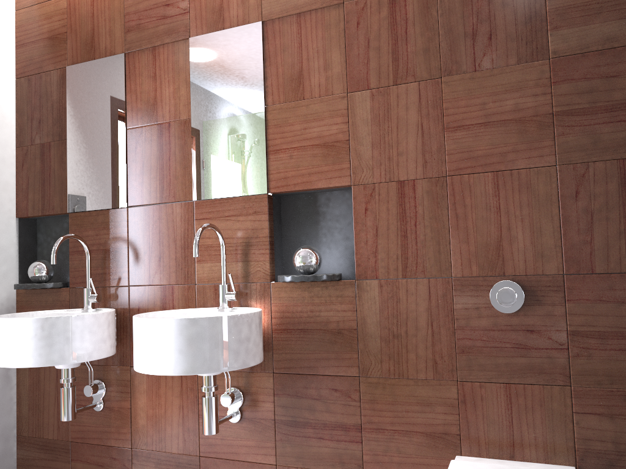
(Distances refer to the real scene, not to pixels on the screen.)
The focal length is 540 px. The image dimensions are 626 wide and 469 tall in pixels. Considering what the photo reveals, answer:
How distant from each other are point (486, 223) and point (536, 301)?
10.5 inches

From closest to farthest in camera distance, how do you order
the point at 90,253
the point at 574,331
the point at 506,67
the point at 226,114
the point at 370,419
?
the point at 574,331, the point at 506,67, the point at 370,419, the point at 226,114, the point at 90,253

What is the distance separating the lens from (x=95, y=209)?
2.24 metres

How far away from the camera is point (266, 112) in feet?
6.44

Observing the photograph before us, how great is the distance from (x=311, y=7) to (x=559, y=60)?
848 millimetres

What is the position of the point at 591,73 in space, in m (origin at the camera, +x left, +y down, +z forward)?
(-0.80, -0.46, 1.55)

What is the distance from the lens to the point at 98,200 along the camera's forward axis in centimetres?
224

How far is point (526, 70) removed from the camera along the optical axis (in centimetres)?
163

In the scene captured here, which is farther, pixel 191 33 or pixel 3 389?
pixel 3 389

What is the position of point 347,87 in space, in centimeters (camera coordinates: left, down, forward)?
(-12, -50, 185)

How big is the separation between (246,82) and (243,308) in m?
0.83

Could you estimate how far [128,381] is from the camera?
2.14m

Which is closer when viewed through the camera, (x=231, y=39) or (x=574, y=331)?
(x=574, y=331)

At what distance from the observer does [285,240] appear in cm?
204

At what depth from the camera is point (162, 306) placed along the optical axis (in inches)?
82.6

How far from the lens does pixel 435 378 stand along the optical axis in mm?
1692

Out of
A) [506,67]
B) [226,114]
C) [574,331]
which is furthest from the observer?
[226,114]

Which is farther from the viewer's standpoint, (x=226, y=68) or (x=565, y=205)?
(x=226, y=68)

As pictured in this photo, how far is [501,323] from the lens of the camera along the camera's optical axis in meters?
1.62

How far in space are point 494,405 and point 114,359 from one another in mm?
1449

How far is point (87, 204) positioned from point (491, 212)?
1.61 meters

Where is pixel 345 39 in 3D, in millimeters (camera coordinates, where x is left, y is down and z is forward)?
(-110, -670, 1860)

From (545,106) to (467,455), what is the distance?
107 centimetres
